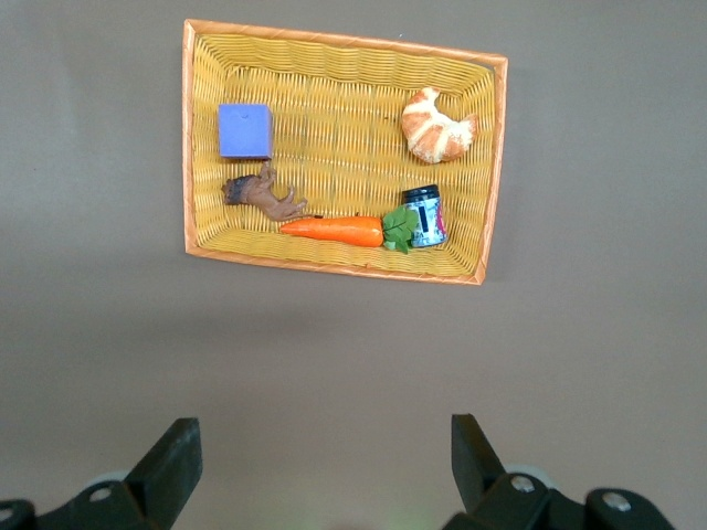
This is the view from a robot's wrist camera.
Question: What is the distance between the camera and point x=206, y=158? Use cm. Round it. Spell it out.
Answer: fifty-five centimetres

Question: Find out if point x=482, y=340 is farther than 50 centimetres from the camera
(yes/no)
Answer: yes

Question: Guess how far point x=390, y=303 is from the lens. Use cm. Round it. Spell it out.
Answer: sixty-two centimetres

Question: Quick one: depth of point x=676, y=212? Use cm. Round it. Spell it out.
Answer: sixty-one centimetres

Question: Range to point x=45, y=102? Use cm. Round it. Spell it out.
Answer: fifty-seven centimetres

